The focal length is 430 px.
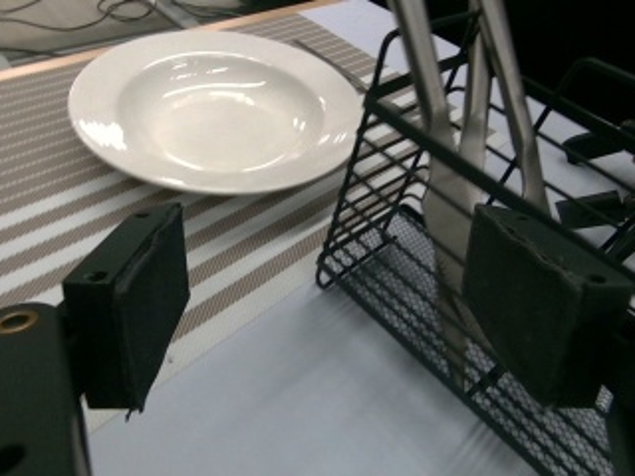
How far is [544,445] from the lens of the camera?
0.211 meters

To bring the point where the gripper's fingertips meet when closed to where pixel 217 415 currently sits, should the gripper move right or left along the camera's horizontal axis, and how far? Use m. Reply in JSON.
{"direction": "left", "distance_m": 0.047}

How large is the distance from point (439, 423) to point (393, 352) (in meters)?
0.042

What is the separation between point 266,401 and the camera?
8.22 inches

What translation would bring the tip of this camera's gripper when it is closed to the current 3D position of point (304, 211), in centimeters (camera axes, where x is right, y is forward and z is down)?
(-0.9, 19.0, -1.4)

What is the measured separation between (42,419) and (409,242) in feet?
0.842

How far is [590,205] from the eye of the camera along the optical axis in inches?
12.37

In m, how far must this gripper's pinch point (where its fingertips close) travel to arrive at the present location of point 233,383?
0.136

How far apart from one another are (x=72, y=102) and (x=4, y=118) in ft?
0.259

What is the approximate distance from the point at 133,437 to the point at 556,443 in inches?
7.65

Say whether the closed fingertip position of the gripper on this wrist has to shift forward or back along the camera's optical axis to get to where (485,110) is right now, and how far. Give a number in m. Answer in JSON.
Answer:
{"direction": "forward", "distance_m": 0.088}

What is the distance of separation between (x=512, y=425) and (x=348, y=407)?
0.084 m

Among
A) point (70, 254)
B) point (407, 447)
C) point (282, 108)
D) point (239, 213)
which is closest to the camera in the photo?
point (407, 447)

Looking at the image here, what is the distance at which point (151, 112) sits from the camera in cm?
32.7

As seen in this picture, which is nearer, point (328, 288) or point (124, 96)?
point (328, 288)

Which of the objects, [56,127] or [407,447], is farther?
[56,127]

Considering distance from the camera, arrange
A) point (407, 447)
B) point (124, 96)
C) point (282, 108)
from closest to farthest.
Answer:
point (407, 447) < point (124, 96) < point (282, 108)

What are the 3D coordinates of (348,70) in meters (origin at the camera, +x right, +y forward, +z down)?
(0.031, 0.444, -0.173)

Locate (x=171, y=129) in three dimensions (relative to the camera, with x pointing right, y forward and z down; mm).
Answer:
(-111, 322, -82)

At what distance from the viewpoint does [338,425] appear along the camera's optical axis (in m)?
0.207

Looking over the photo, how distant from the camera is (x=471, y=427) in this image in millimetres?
219

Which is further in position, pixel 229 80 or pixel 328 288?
pixel 229 80

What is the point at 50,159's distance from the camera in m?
0.291

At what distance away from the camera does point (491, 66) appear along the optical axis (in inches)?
7.77

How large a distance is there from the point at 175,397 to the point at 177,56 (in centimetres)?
27.8

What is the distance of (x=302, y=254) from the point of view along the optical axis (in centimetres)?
27.3

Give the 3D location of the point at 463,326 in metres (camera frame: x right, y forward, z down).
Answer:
(0.067, 0.202, 0.041)
